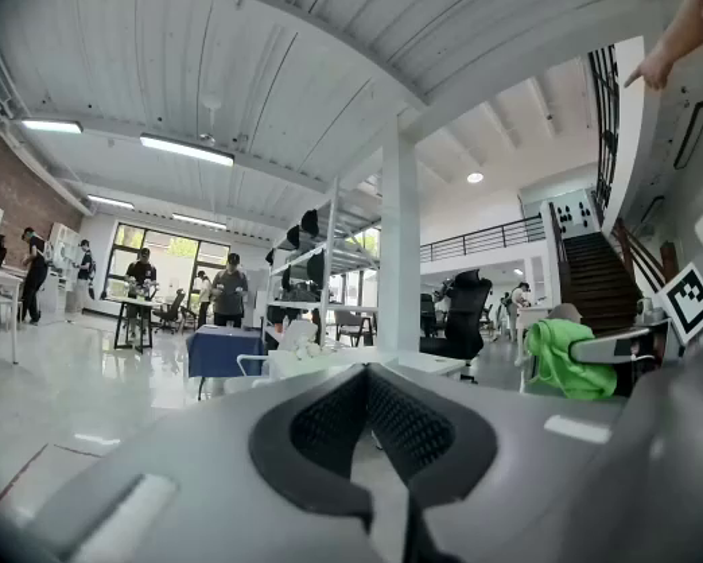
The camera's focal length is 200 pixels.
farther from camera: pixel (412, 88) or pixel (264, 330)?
Pixel (264, 330)
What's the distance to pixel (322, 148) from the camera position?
Approx. 7.4ft
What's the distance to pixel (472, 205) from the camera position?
Approx. 20.4ft
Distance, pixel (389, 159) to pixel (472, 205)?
Approx. 20.4ft
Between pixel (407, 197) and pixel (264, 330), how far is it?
Approx. 8.7ft
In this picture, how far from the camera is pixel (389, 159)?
Approx. 5.4ft
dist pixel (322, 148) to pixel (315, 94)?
Approx. 2.6ft
